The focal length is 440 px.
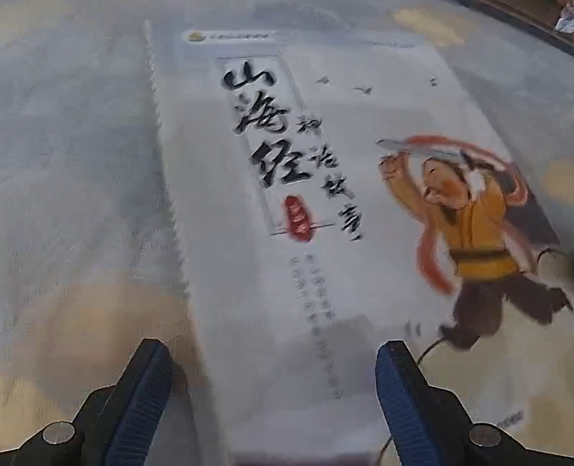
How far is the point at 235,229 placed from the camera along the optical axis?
0.482ft

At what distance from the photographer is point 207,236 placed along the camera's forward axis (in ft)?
0.468

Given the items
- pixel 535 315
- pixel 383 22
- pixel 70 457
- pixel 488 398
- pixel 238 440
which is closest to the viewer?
pixel 70 457

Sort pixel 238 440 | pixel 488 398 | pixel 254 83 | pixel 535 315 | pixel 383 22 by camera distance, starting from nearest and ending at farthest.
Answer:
pixel 238 440 < pixel 488 398 < pixel 535 315 < pixel 254 83 < pixel 383 22

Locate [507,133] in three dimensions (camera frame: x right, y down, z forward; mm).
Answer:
(124, -56, 220)

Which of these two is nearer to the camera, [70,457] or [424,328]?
[70,457]

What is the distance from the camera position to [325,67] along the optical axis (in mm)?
209

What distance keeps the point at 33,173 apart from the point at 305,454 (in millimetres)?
131

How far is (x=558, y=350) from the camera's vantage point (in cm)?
15.0

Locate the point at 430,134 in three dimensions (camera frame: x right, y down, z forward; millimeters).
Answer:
(69, -47, 198)

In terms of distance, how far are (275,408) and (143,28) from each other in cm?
18.7

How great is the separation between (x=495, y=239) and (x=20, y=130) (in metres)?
0.198

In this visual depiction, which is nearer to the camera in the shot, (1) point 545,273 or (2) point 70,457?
(2) point 70,457

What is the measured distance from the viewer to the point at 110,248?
0.132m

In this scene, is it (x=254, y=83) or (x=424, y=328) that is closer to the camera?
(x=424, y=328)

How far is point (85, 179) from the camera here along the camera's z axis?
142 mm

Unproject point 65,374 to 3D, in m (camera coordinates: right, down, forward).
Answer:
(-0.063, 0.040, 0.109)

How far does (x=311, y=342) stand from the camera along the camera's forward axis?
0.132 meters

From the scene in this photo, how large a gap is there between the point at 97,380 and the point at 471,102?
22.5 centimetres

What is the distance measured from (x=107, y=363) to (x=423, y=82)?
205 millimetres

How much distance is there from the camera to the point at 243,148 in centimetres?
16.6

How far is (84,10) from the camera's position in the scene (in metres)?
0.199

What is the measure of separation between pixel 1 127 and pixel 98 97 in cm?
4.3
